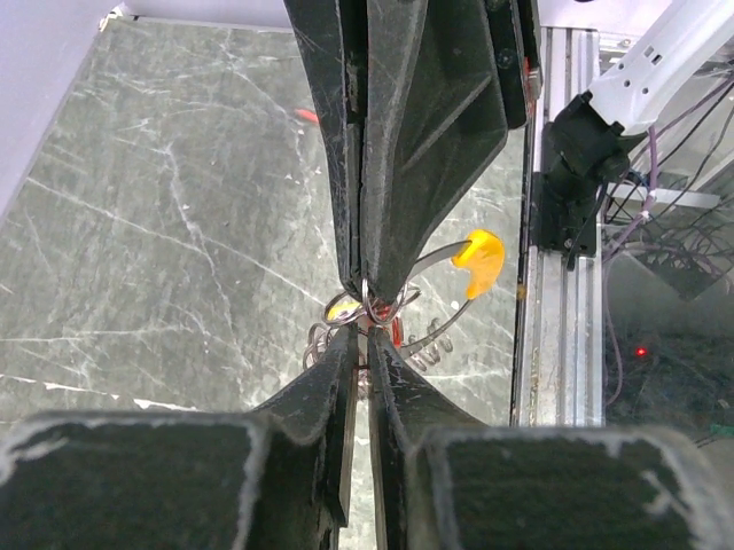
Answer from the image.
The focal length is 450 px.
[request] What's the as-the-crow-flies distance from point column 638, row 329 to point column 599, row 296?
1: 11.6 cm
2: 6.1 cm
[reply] 2: 6.1 cm
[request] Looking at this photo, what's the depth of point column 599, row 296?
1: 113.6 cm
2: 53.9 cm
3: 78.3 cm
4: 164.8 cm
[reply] 2: 53.9 cm
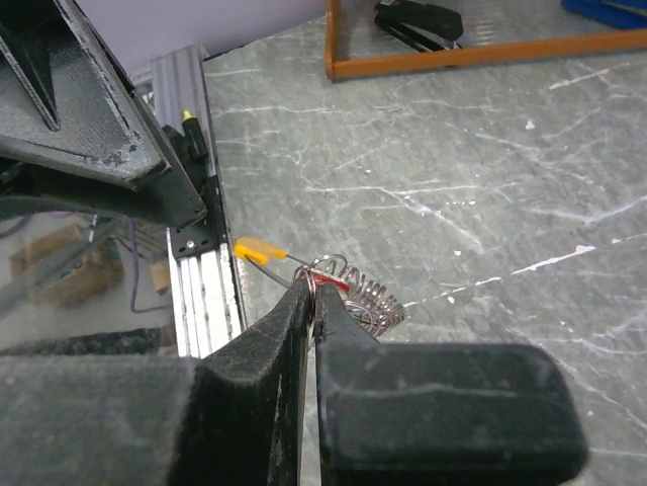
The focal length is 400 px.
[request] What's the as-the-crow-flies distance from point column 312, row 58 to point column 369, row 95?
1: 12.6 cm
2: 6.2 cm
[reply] 1: 12.6 cm
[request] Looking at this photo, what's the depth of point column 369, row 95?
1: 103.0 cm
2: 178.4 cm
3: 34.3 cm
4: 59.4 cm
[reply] 4: 59.4 cm
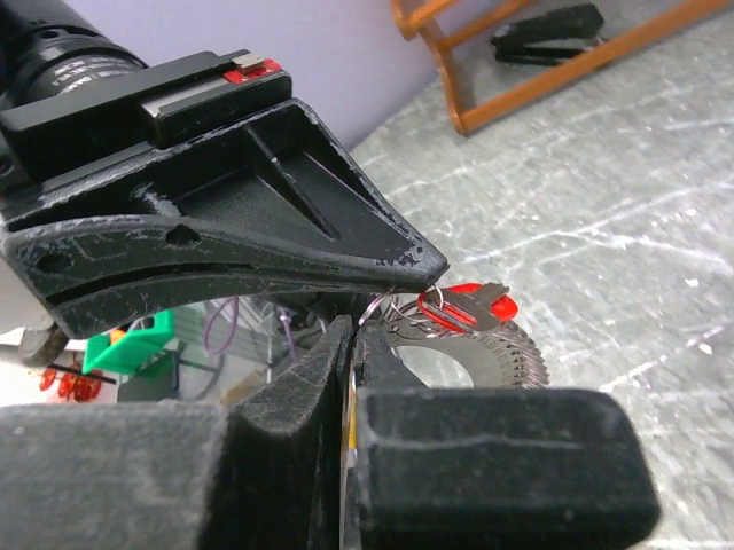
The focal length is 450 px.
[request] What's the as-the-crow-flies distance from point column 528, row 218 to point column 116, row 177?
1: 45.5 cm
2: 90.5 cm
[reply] 1: 45.5 cm
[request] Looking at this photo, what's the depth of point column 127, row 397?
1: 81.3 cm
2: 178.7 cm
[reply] 1: 81.3 cm
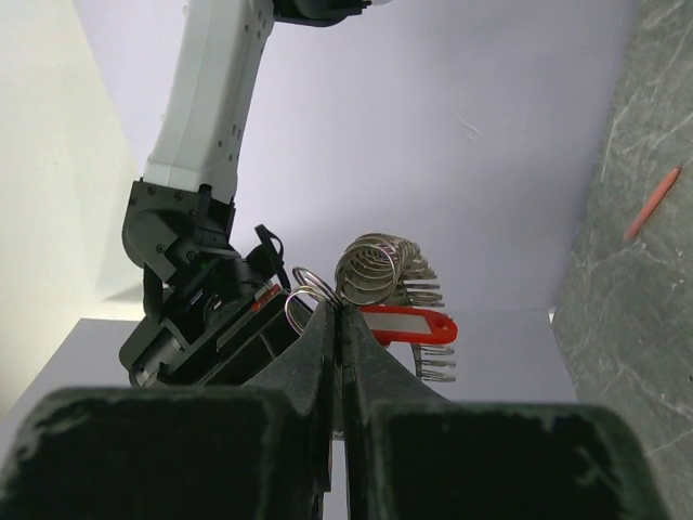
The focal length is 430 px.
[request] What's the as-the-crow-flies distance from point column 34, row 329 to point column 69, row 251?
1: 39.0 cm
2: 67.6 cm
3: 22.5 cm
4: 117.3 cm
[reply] 1: 39.0 cm
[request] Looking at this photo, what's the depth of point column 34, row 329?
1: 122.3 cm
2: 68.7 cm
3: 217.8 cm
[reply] 1: 122.3 cm
